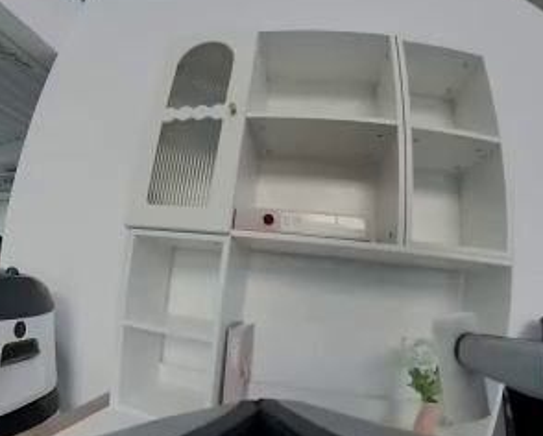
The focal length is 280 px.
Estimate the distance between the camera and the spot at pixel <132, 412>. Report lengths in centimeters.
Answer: 58.4 centimetres
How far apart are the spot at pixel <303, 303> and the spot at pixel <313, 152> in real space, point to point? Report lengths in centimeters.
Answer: 48.0 centimetres
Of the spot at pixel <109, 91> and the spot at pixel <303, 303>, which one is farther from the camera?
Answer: the spot at pixel <109, 91>
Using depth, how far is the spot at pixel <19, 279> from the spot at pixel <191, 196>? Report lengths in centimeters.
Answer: 63.1 centimetres
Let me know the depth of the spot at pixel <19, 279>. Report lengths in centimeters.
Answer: 67.6 centimetres
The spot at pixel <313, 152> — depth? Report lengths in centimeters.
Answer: 88.7 centimetres
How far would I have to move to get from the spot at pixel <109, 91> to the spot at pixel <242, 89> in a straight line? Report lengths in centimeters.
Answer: 83.8 centimetres
